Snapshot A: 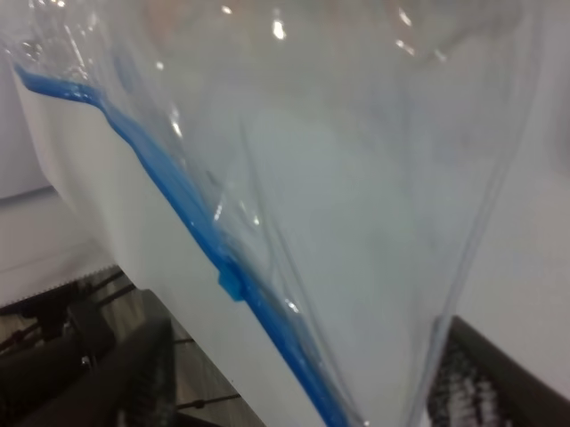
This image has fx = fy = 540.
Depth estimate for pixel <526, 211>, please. approximately 0.150 m
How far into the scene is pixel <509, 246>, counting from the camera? approximately 0.159 m
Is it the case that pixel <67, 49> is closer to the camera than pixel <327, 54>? nope
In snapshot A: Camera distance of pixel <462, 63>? approximately 0.150 m
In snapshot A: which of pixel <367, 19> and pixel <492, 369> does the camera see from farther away pixel <367, 19>
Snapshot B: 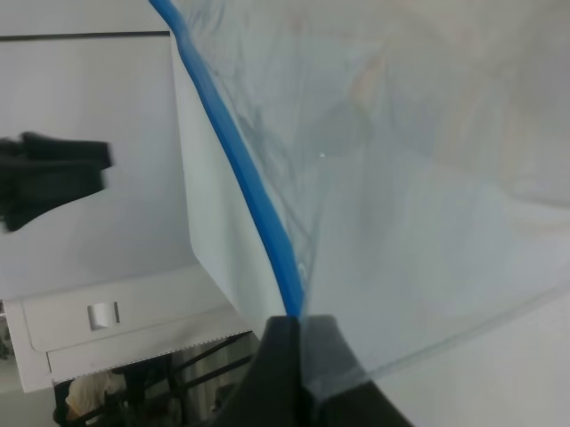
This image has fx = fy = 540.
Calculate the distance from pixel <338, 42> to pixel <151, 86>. approximately 0.495 m
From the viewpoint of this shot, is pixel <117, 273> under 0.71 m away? nope
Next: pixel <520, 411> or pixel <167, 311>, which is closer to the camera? pixel <520, 411>
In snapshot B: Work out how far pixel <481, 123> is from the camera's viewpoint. approximately 0.273 m
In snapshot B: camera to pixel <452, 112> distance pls approximately 0.291 m
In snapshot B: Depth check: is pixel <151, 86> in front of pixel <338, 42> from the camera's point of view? nope
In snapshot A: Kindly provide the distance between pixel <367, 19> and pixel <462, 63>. approximately 0.038 m
